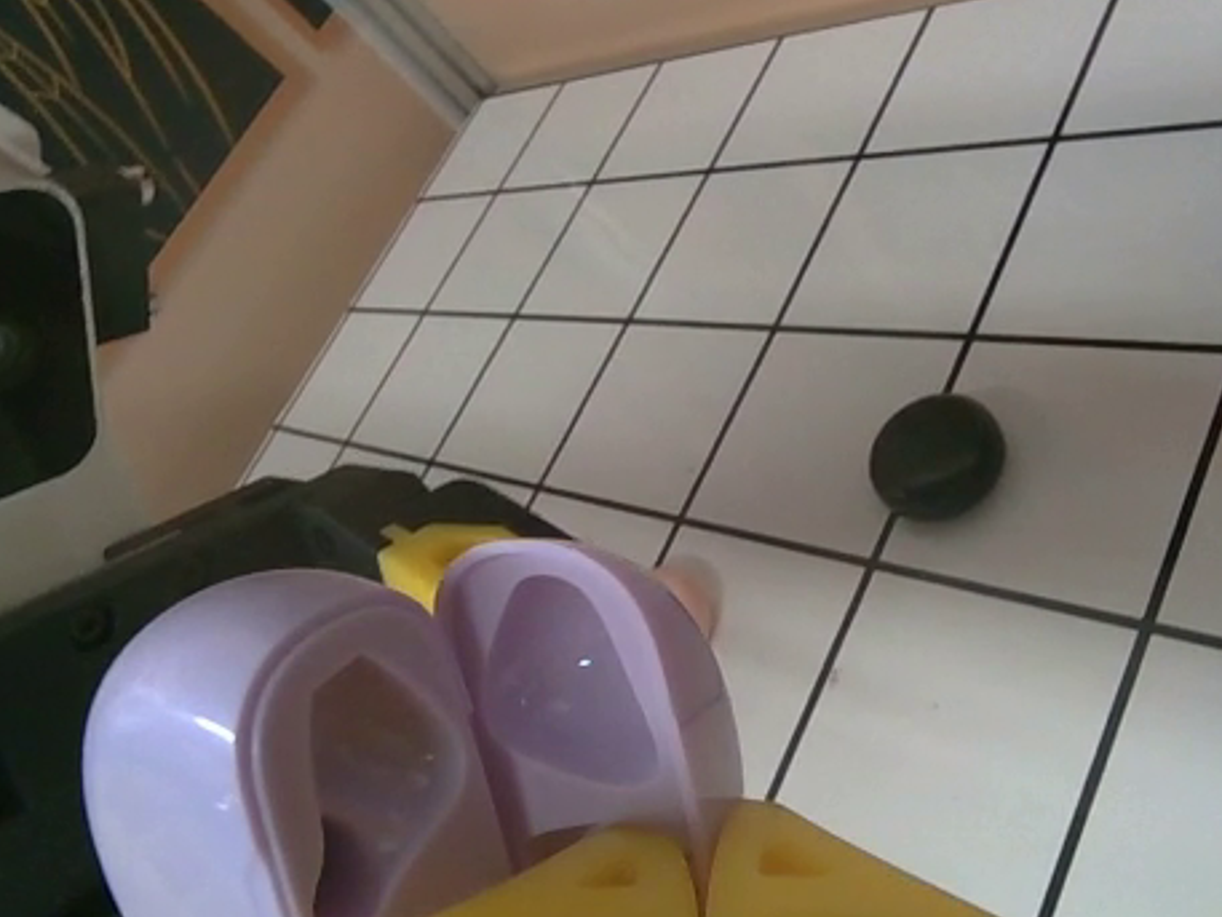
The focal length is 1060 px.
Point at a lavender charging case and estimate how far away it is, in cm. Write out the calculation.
Location: (324, 760)
Opposite edges: (102, 868), (701, 638)
Apparent size = sqrt((701 - 102)^2 + (868 - 638)^2) = 642 px
Real size ≈ 4.9 cm
Depth = focal length * real size / apparent size = 1060 * 4.9 / 642 = 8.1 cm
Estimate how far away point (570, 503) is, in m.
0.504
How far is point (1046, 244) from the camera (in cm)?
41.3
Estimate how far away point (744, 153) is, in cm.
56.8
